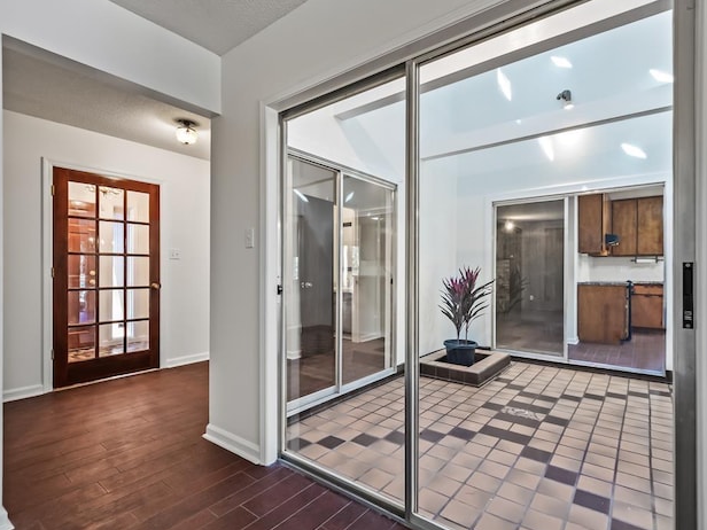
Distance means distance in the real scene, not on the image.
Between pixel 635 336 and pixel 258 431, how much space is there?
2.47 meters

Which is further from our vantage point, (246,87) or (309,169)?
(309,169)

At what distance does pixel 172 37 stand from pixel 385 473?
2811 mm

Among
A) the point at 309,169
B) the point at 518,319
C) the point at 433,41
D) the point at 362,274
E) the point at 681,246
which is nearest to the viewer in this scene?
the point at 681,246

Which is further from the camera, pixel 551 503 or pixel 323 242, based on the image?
pixel 323 242

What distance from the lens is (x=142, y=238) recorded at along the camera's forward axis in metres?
4.15

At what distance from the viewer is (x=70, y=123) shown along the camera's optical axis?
348cm

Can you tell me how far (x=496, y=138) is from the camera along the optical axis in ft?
11.6

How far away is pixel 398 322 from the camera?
290 centimetres

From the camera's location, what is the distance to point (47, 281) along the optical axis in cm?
344

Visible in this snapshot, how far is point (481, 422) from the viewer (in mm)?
2733

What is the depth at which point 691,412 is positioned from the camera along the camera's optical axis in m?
1.10

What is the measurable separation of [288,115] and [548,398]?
9.71ft

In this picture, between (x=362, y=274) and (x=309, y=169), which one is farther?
(x=362, y=274)

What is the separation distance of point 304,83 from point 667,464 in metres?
2.76

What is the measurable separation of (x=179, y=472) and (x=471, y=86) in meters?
3.56

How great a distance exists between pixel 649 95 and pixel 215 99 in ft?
8.61

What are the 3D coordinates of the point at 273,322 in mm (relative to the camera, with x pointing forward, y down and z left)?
(2227, 347, 477)

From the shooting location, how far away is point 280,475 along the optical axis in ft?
6.83

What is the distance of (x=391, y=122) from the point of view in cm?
267

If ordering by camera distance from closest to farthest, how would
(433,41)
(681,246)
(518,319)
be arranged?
1. (681,246)
2. (433,41)
3. (518,319)

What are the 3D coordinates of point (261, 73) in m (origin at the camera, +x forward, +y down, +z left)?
(2.24, -1.15, 0.55)

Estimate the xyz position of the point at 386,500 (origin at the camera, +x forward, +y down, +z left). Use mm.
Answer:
(1803, 1146, -159)
